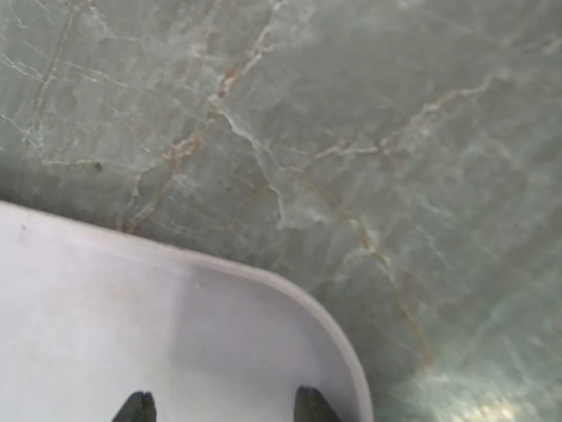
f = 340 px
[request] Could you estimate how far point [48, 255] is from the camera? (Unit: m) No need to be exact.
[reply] 0.11 meters.
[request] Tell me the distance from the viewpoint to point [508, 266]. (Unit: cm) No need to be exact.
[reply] 10 centimeters.
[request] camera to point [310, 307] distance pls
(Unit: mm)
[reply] 101 millimeters.
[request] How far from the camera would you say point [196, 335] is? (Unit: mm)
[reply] 105 millimeters.
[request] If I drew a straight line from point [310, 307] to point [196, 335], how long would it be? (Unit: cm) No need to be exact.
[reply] 4 centimeters.
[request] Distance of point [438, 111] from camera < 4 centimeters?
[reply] No.
